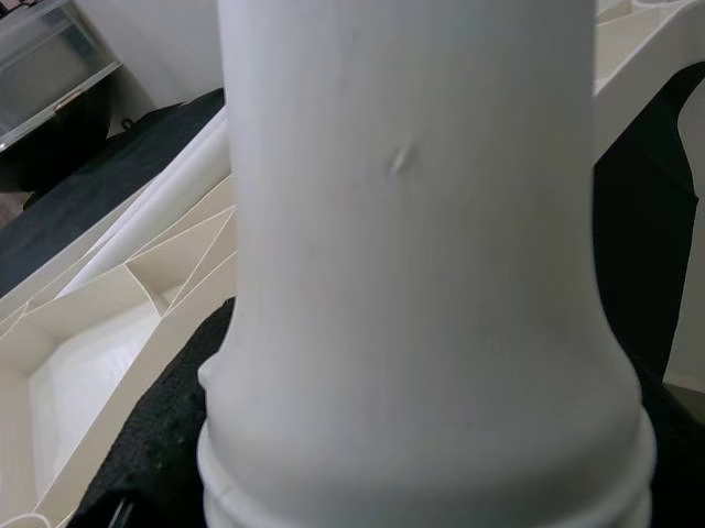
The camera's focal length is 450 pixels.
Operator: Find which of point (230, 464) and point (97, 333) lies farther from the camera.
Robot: point (97, 333)
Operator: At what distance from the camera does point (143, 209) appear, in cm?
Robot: 37.9 centimeters
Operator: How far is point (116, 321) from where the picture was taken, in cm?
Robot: 32.9 centimeters
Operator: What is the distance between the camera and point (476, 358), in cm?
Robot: 6.0 centimeters
